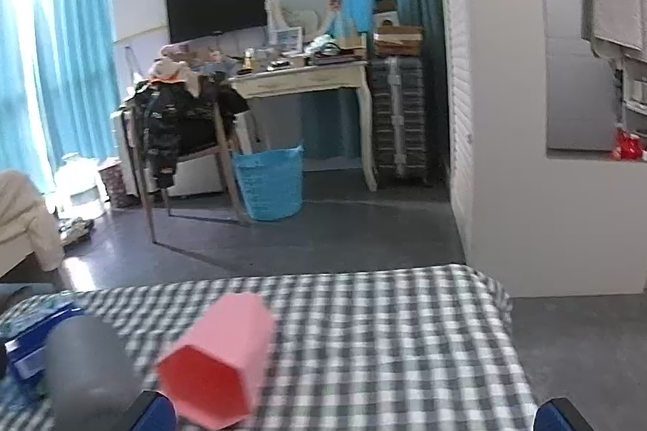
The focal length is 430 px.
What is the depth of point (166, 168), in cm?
164.0
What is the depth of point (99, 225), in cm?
233.9
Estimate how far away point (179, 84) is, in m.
1.528
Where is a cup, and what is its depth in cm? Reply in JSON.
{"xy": [218, 370], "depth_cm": 24.4}
